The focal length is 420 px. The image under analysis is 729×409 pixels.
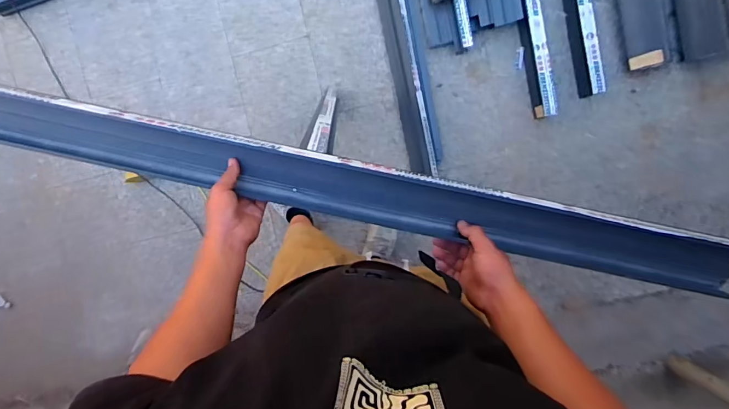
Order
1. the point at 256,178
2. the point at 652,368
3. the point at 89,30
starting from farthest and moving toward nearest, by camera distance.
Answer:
the point at 652,368
the point at 89,30
the point at 256,178

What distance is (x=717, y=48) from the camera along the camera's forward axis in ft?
5.150

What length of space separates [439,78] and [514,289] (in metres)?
1.087

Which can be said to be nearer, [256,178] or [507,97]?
[256,178]

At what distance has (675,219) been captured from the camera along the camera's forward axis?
1.663m

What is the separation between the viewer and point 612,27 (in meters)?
1.557

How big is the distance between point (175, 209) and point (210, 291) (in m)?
1.155

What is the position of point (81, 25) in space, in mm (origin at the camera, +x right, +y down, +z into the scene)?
(-1065, -673, 1485)

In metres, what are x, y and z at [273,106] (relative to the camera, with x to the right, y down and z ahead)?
(-0.350, -0.369, 1.572)

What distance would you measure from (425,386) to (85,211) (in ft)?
5.549

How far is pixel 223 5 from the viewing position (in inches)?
59.26

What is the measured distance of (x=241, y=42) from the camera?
1528mm

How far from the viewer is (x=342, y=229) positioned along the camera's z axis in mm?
1597

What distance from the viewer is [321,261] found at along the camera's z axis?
2.511 feet

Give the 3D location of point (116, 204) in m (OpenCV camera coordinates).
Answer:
(-0.990, 0.000, 1.569)

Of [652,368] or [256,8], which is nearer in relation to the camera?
[256,8]

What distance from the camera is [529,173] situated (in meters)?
1.617

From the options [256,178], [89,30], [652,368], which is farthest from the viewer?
[652,368]

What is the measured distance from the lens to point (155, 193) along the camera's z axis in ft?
5.044

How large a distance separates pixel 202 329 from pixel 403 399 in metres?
0.295

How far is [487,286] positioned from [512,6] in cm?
115.7

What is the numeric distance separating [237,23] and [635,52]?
1.377m
